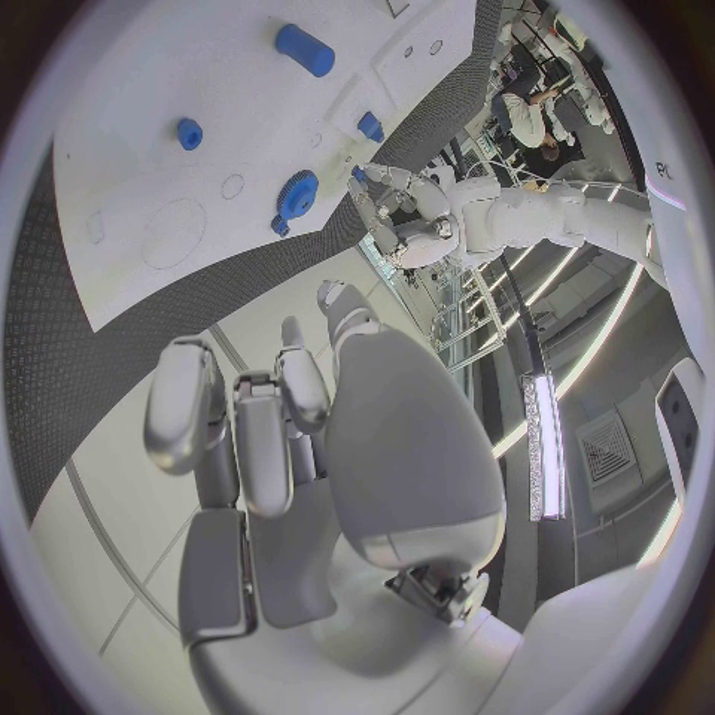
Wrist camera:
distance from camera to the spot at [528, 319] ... 57.4 centimetres.
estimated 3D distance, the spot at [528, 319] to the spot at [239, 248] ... 87.8 centimetres.
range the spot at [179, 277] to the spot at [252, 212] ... 9.7 centimetres.
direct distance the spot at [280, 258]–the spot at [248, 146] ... 23.1 centimetres.
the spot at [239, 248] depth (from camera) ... 21.6 centimetres.
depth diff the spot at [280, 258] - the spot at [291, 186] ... 15.1 centimetres.
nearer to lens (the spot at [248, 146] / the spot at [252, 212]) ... The spot at [248, 146].
